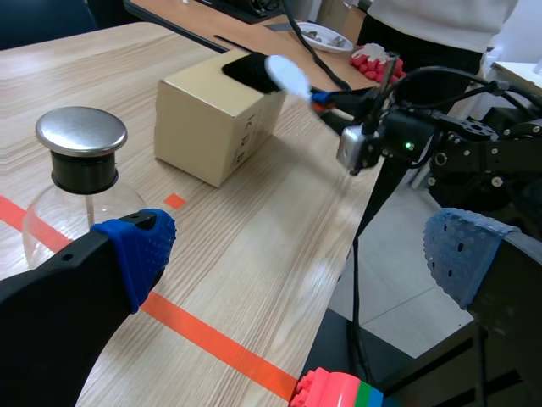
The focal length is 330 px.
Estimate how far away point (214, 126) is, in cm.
36.4
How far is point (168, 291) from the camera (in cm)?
30.7
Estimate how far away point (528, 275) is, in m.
0.07
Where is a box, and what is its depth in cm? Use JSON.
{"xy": [213, 119], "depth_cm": 35.9}
